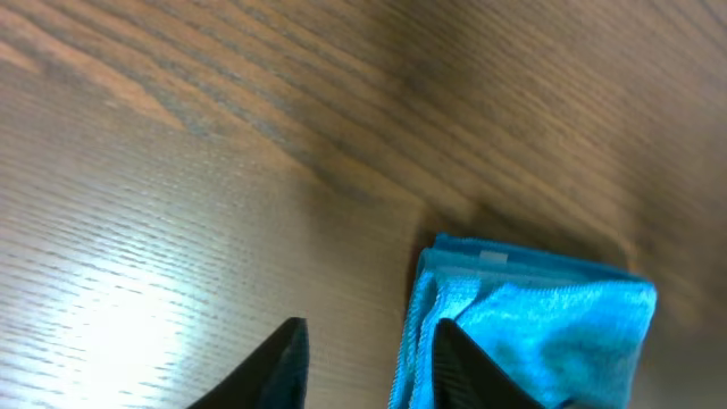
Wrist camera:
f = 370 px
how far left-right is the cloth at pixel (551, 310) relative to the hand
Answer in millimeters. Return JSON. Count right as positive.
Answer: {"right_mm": 92}
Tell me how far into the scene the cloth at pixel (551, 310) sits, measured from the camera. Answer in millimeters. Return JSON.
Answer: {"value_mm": 181}
